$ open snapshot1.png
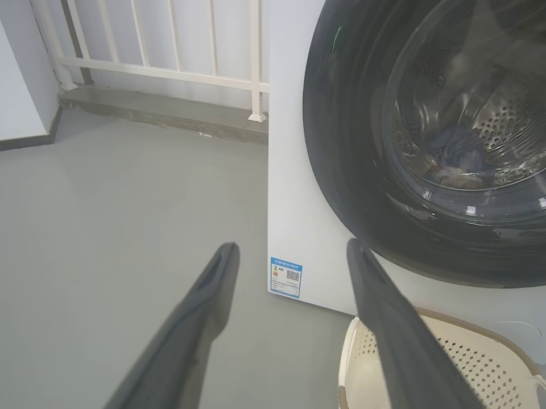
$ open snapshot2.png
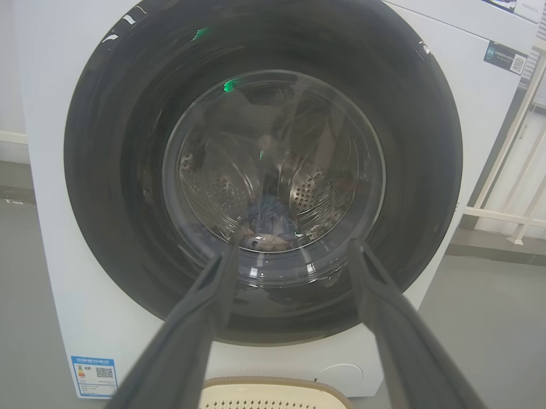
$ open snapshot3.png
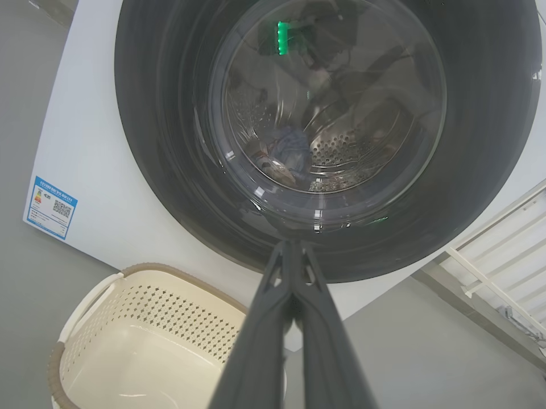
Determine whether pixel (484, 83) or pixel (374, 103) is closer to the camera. Pixel (484, 83).
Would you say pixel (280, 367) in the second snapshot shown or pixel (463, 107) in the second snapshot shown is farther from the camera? Pixel (280, 367) in the second snapshot shown.
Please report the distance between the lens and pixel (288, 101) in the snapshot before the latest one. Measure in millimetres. 345 millimetres.
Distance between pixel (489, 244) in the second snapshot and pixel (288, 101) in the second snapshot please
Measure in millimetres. 1579 millimetres.
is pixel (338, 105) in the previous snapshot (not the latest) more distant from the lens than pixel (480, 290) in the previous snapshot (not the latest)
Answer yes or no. No.
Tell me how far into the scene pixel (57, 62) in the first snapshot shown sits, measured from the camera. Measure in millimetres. 1450 millimetres.
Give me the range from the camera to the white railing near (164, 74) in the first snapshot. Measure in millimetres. 1318 millimetres.
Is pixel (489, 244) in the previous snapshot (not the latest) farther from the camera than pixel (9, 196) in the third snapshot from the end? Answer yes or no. Yes.
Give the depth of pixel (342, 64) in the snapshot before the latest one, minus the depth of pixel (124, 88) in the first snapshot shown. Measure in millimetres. -1217 millimetres.
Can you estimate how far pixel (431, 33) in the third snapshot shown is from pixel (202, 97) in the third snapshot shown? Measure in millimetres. 268 millimetres.
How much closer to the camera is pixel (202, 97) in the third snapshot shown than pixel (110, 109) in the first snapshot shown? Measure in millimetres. 1081 millimetres.
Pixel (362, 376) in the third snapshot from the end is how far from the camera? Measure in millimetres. 488 millimetres.
